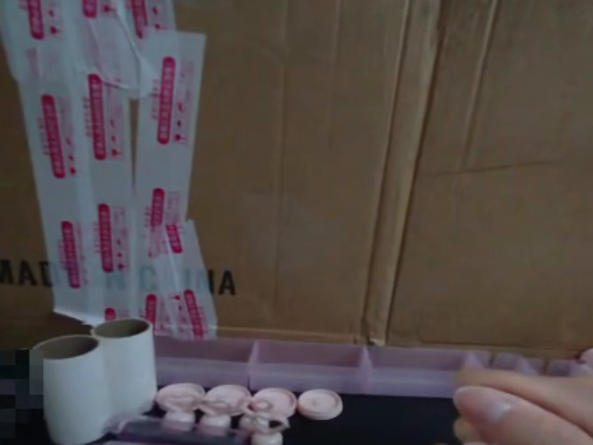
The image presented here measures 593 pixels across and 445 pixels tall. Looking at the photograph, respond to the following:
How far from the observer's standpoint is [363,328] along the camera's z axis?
0.45 meters

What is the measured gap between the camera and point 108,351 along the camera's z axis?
35.6 cm

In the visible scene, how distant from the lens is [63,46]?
1.279 feet

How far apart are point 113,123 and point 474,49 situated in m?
0.30

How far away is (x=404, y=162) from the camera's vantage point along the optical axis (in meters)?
0.40

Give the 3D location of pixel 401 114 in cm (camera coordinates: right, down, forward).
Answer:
(8.9, -11.8, 38.9)

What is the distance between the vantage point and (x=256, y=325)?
0.46 m

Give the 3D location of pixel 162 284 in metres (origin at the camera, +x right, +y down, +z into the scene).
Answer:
(-0.126, 0.080, 0.447)

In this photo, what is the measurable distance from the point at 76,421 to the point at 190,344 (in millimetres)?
139

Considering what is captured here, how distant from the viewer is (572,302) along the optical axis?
0.42 meters

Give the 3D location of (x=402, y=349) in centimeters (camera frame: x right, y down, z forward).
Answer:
(11.2, 17.8, 45.6)

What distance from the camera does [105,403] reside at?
0.36 metres

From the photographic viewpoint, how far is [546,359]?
0.43 m

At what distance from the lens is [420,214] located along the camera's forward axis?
1.358 feet

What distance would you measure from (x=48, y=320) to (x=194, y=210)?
8.42 inches

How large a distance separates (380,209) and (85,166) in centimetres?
25.7
